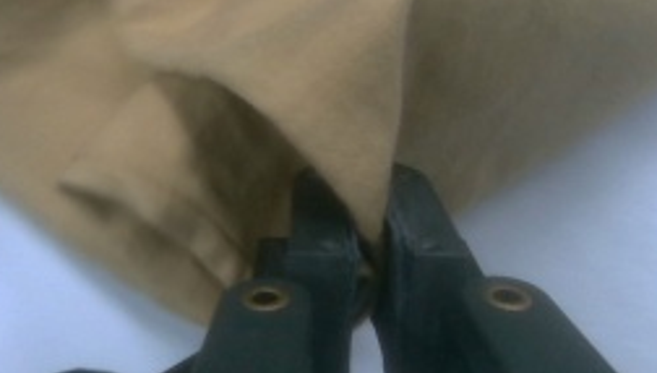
closer to viewer the spot at (491,217) vs the spot at (113,24): spot at (491,217)
camera range to the spot at (413,194) (cm): 9
estimated depth of the spot at (139,353) (cm): 14
real distance the spot at (113,24) to the spot at (413,194) (cm): 12
viewer distance to the spot at (157,246) (cm): 14
the spot at (598,66) distance to camera (cm): 13
